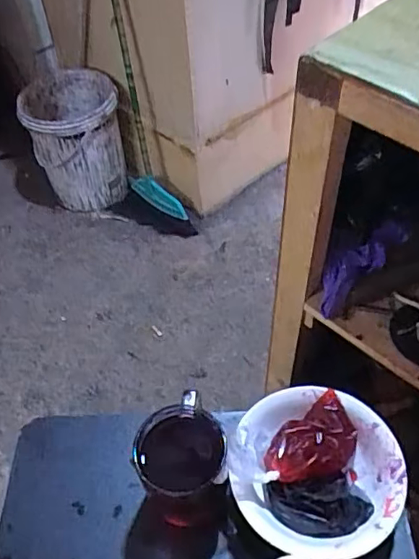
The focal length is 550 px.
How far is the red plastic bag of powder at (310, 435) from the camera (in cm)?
50.9
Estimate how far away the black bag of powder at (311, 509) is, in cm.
48.4
